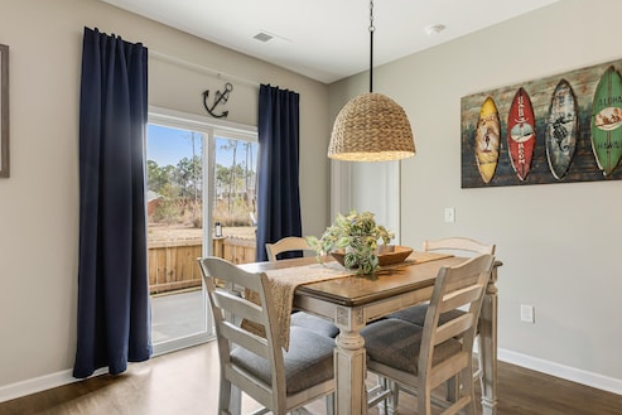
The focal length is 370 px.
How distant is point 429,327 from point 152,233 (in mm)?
2409

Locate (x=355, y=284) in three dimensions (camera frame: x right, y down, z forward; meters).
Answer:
(0.18, 0.32, 1.52)

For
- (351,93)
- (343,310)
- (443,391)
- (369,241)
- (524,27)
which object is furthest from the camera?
(351,93)

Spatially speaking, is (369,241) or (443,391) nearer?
(369,241)

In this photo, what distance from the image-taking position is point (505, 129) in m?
2.92

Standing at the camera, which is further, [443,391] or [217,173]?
[217,173]

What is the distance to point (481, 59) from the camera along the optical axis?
10.1 feet

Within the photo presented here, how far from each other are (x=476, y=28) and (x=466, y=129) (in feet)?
2.69

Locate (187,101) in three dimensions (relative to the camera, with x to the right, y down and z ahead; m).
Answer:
(-1.07, -0.91, 3.19)

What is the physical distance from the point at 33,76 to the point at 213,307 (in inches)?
80.9

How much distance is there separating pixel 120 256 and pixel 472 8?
3170 mm

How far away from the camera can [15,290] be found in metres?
2.32

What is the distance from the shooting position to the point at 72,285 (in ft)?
8.34

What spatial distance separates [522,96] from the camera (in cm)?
284

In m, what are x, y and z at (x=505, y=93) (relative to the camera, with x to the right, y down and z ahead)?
(1.54, -0.90, 2.94)

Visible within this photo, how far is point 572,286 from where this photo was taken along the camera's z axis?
2.60 m

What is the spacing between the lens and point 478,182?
3.07 meters

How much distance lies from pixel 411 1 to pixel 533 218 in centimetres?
184

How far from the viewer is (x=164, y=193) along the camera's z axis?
3109 millimetres

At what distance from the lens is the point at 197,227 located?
333 centimetres

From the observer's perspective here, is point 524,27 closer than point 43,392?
No

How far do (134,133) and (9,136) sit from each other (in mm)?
737

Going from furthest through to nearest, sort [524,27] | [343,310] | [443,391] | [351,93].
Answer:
1. [351,93]
2. [524,27]
3. [443,391]
4. [343,310]
